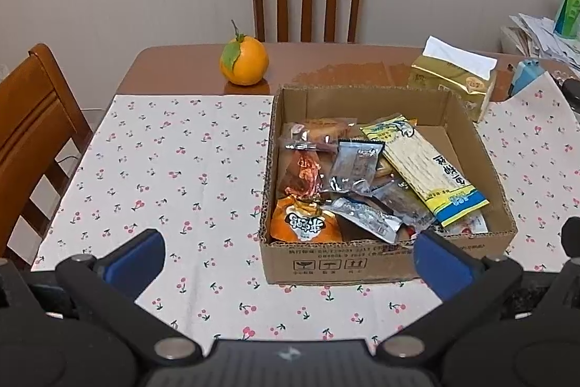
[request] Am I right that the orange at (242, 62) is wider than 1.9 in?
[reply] Yep
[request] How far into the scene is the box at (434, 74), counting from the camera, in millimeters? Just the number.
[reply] 582
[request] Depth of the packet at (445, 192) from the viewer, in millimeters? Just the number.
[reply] 404
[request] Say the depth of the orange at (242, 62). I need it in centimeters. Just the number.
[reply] 61.0
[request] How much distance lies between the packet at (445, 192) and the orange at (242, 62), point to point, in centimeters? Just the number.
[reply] 36.9
